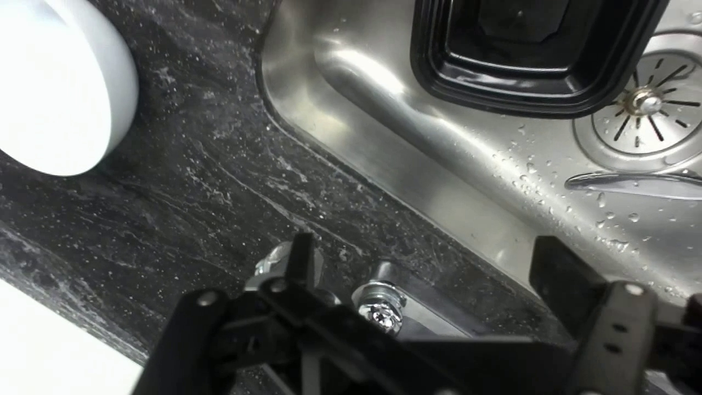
measured depth of point (186, 303): 10.6 cm
farther-by the knife located at (636, 184) vs the white bowl located at (61, 88): 9.2 cm
distance camera to point (308, 109): 29.1 cm
direct distance the white bowl located at (61, 88)–point (351, 150): 19.2 cm
